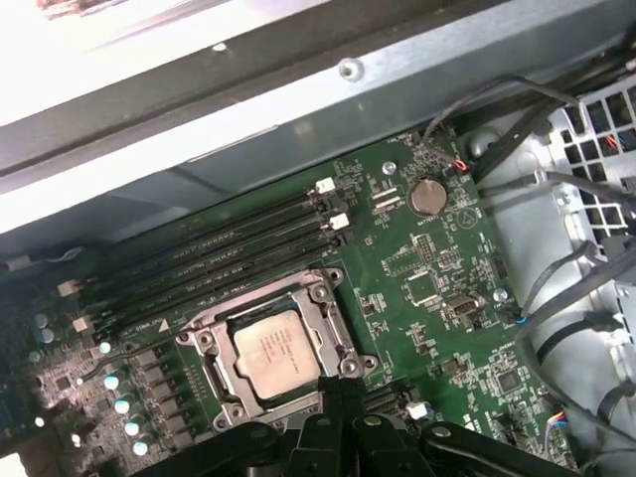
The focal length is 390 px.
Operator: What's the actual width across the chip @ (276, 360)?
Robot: Roughly 43 mm.
